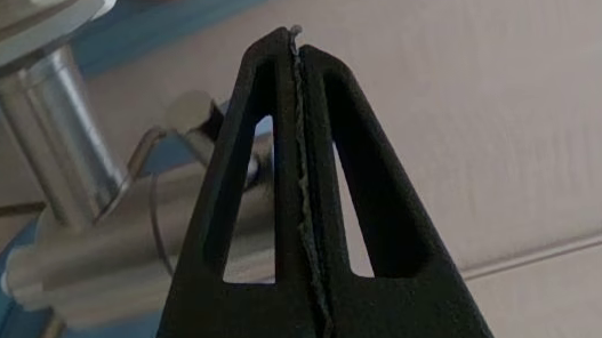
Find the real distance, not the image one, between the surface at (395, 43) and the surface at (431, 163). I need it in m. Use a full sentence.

The surface at (431, 163) lies at a distance from the surface at (395, 43) of about 0.181 m.

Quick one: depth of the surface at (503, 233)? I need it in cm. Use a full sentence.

In camera coordinates, the surface at (503, 233) has a depth of 111.1 cm.

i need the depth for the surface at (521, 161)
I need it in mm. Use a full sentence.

The distance between the lens and the surface at (521, 161) is 1060 mm.

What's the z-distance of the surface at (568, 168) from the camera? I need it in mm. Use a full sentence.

The surface at (568, 168) sits 1055 mm from the camera.

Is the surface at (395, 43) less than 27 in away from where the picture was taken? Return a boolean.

false

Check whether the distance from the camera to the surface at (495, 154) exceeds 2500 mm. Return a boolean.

false

